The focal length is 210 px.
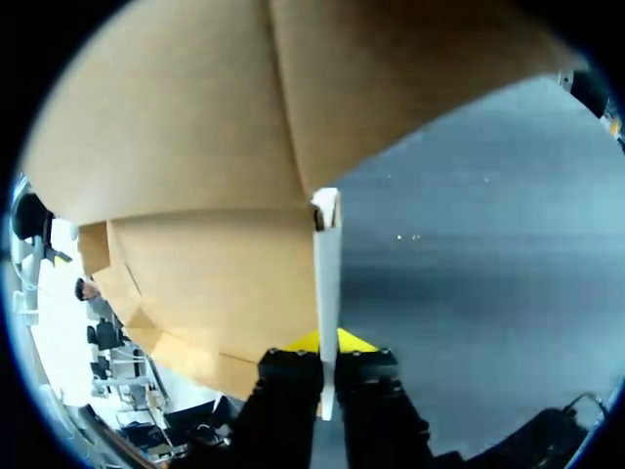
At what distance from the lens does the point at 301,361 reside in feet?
0.235

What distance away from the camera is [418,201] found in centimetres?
15.8

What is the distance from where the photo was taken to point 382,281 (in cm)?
15.8

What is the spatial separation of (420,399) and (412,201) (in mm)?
167

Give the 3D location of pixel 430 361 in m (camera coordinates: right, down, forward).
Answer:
(0.080, 0.086, 0.128)

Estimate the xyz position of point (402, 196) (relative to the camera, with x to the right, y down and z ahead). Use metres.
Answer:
(0.066, -0.046, 0.165)

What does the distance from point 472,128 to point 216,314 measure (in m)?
0.286

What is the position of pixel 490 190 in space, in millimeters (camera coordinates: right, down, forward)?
(144, -53, 131)

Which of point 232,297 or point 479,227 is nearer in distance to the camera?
point 232,297

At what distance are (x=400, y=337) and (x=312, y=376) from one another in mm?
102

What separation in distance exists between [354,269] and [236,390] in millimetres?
143

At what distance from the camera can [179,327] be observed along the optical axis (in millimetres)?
145

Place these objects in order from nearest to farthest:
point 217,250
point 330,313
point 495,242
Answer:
point 330,313 → point 217,250 → point 495,242

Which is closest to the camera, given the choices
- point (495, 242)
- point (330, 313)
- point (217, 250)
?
point (330, 313)

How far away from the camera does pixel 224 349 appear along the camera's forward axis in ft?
0.478

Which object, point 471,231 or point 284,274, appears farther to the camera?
point 471,231

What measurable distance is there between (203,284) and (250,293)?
0.034 meters

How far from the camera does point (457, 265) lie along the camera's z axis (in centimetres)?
13.5

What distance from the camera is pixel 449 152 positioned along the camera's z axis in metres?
0.153

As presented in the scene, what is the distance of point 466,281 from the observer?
13.0cm

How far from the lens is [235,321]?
122 millimetres

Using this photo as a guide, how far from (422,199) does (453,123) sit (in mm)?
105

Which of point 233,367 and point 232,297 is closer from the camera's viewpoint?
point 232,297
